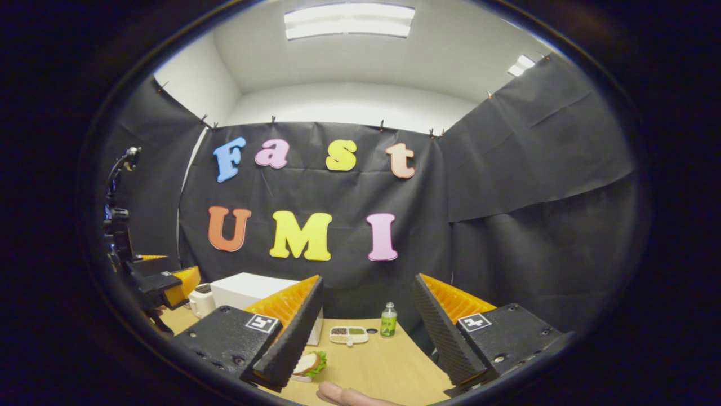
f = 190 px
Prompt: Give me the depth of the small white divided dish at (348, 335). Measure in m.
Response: About 0.578 metres.

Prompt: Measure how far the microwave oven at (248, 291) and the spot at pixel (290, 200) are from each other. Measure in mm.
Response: About 619 millimetres.

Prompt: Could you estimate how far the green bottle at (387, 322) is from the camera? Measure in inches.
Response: About 21.7 inches.

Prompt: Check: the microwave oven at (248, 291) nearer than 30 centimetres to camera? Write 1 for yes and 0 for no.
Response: 0

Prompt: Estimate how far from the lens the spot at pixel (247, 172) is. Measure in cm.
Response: About 94.1 centimetres.

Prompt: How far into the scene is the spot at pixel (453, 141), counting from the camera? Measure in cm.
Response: About 104.3 centimetres.

